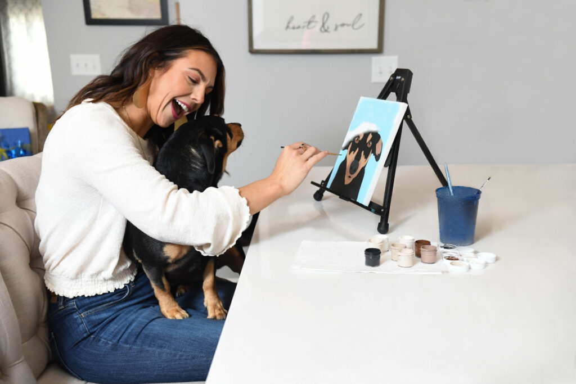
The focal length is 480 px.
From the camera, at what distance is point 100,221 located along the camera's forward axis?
1107mm

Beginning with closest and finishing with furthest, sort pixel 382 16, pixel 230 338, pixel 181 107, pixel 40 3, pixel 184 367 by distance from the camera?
1. pixel 230 338
2. pixel 184 367
3. pixel 181 107
4. pixel 382 16
5. pixel 40 3

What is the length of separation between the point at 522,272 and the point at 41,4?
330 cm

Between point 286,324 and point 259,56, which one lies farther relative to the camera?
point 259,56

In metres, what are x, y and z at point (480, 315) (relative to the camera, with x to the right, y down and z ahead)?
(0.31, 0.20, 0.76)

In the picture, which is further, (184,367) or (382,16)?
(382,16)

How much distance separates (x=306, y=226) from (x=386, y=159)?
0.90ft

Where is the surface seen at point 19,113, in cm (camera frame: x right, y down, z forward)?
(-158, -46, 280)

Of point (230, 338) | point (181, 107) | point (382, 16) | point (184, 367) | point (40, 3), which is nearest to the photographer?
point (230, 338)

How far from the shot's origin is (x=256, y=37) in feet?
7.73

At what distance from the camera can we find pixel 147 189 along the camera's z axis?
0.95m

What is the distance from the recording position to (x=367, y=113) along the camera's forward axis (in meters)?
1.37

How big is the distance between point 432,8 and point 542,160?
1.00m

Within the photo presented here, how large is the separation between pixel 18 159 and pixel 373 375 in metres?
1.10

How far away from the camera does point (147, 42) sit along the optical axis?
119 centimetres

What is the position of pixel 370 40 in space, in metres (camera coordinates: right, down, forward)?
(0.41, -0.76, 2.37)

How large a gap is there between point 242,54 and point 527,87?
1.48 meters

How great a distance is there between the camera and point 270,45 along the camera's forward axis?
2.37m

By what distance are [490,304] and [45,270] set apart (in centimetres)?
103

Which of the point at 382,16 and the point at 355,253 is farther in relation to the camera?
the point at 382,16

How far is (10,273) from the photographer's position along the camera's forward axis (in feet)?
3.37

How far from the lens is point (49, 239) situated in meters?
1.10

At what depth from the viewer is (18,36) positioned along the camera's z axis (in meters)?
3.48
